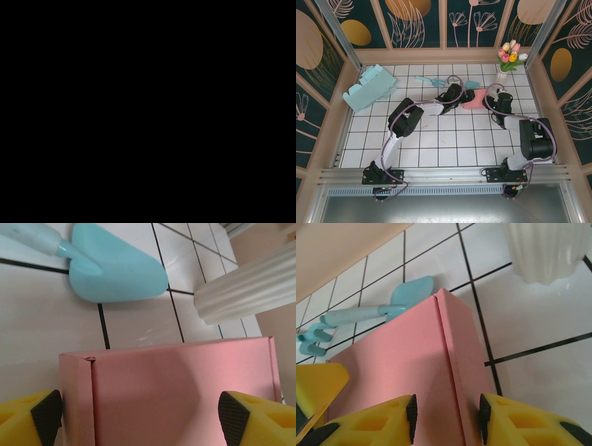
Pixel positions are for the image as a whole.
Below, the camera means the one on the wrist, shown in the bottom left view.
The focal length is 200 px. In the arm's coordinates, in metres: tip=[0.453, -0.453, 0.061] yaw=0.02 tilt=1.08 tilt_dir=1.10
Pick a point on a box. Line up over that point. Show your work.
Box: pixel (178, 397)
Spot straight below the gripper: (140, 399)
Error right in the image ≈ 0.017 m
Error up in the image ≈ 0.002 m
Image right, in the arm's axes = (cos(yaw), sin(yaw)) = (cos(0.02), sin(0.02)) = (1.000, 0.020)
Image up, in the arm's axes = (-sin(yaw), cos(yaw)) = (-0.020, 1.000)
Move = error right × image right + error up × image up = 0.017 × (1.000, 0.020) + 0.002 × (-0.020, 1.000) = (0.017, 0.002) m
Goal = tip + move = (0.453, -0.453) + (0.017, 0.002) = (0.470, -0.451) m
Length of the move = √(0.017² + 0.002²) = 0.017 m
Lined up before the move (within 0.02 m)? 0.017 < 0.02, so yes
